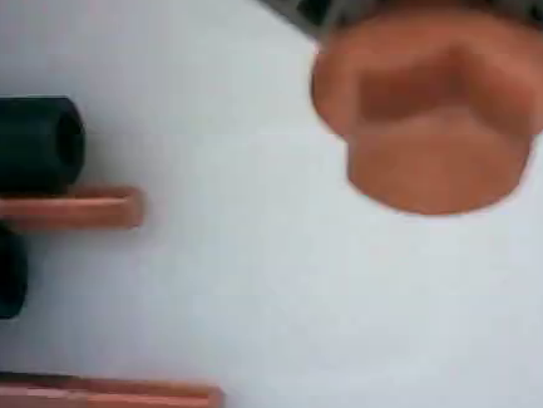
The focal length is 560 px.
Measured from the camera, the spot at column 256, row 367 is 26.2 cm away.
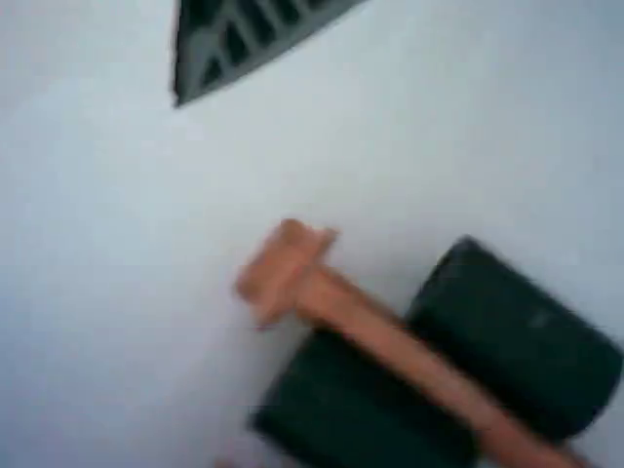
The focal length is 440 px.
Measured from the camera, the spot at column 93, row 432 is 19.3 cm away.
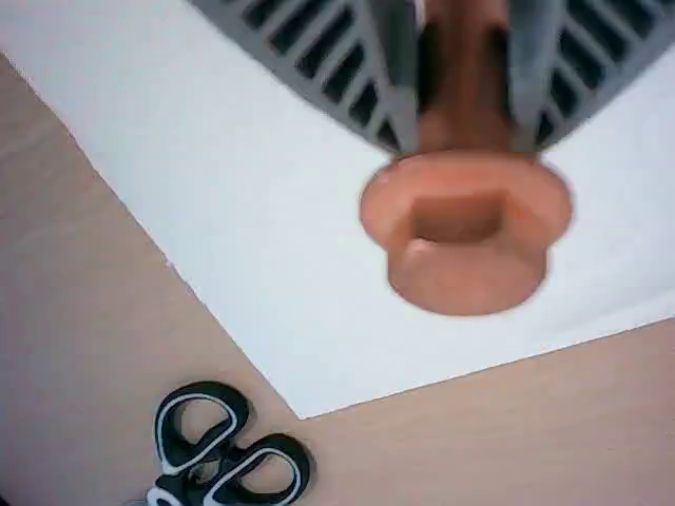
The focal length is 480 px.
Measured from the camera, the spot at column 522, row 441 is 26.2 cm away.
